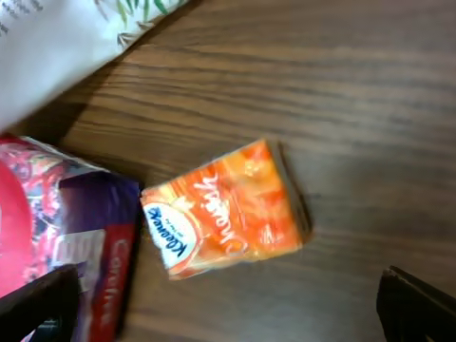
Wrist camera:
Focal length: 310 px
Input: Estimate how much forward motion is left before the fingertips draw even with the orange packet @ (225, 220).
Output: Around 5.0 cm forward.
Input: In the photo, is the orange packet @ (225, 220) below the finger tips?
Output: No.
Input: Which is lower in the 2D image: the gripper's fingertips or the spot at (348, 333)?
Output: In the 2D image, the spot at (348, 333) appears lower than the gripper's fingertips.
